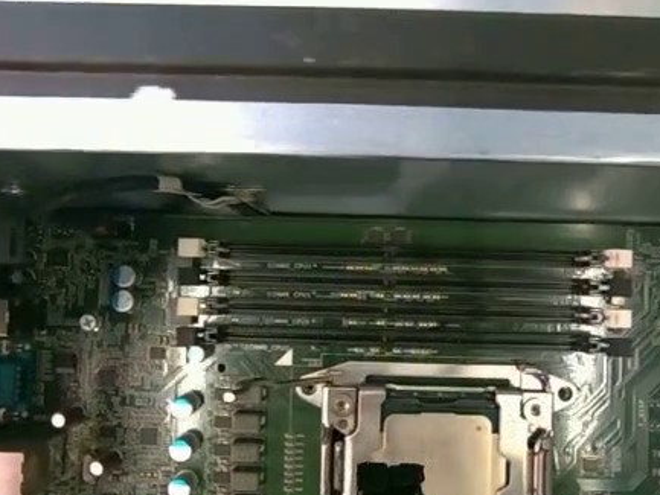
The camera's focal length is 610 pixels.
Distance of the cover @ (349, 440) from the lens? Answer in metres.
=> Approximately 0.213 m.
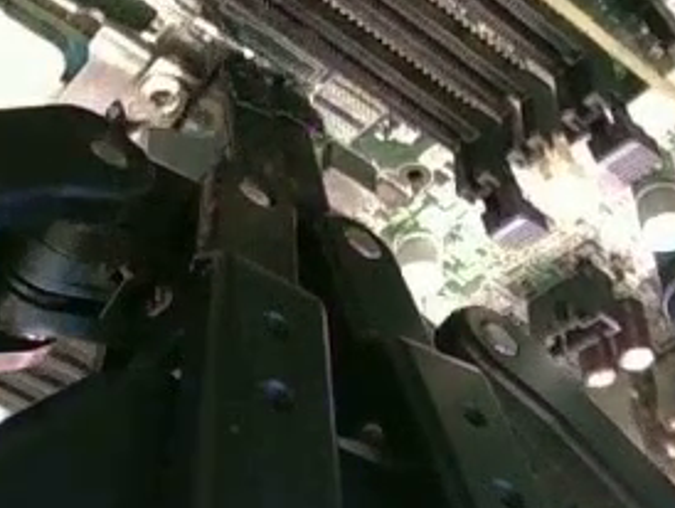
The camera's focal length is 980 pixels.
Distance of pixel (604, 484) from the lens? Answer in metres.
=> Approximately 0.106 m.
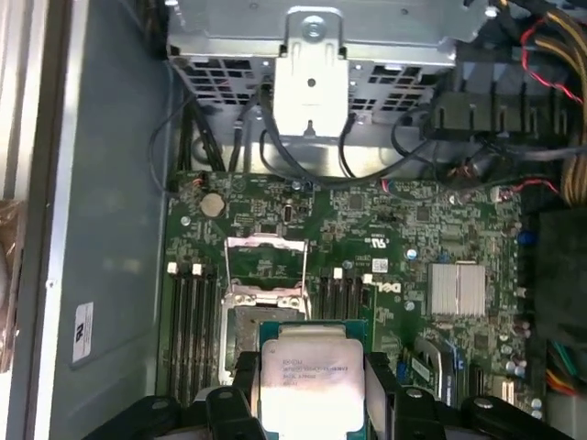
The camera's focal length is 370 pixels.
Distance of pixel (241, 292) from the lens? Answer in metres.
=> Approximately 0.300 m.
